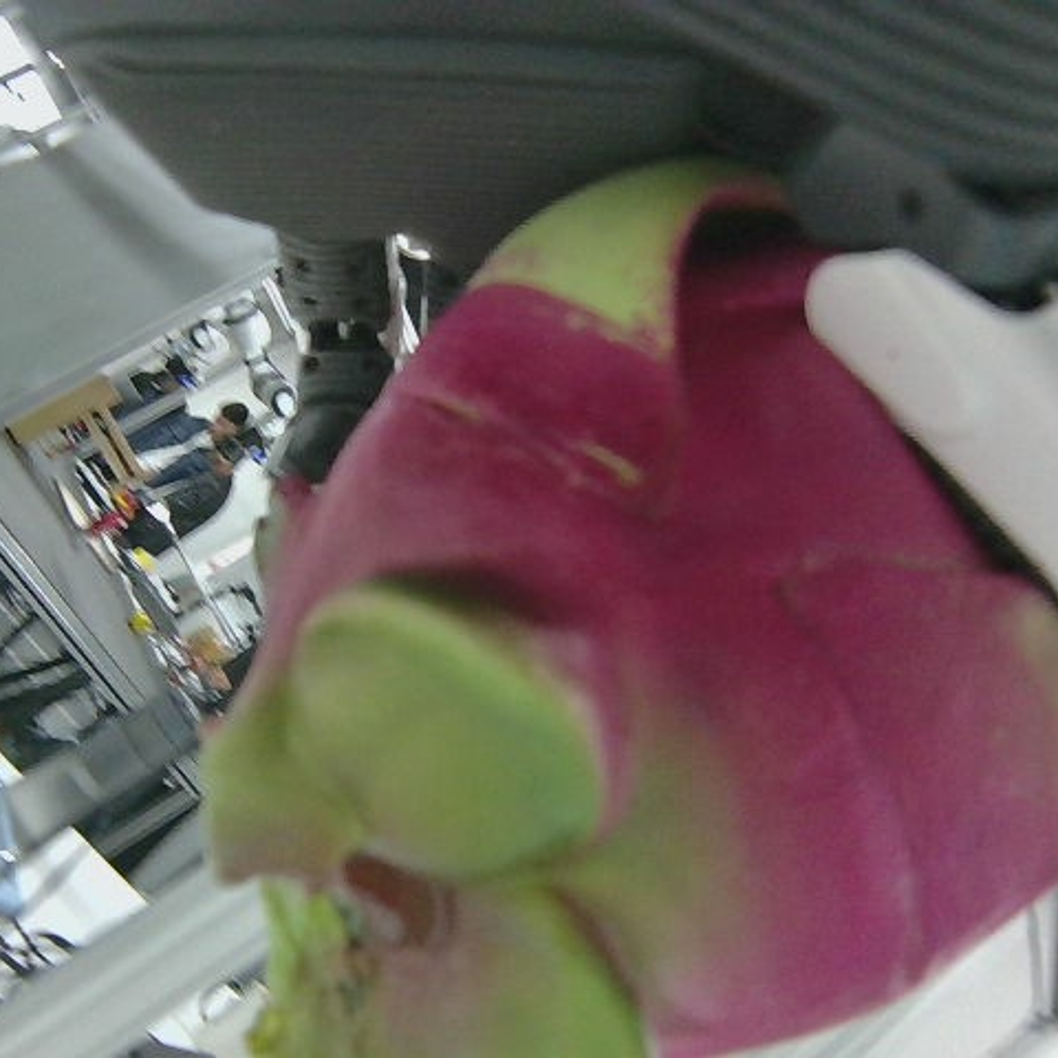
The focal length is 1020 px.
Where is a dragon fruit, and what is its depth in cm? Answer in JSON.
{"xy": [653, 732], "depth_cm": 8.5}
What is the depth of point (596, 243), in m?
0.085
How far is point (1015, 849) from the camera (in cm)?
9.0
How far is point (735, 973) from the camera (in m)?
0.087
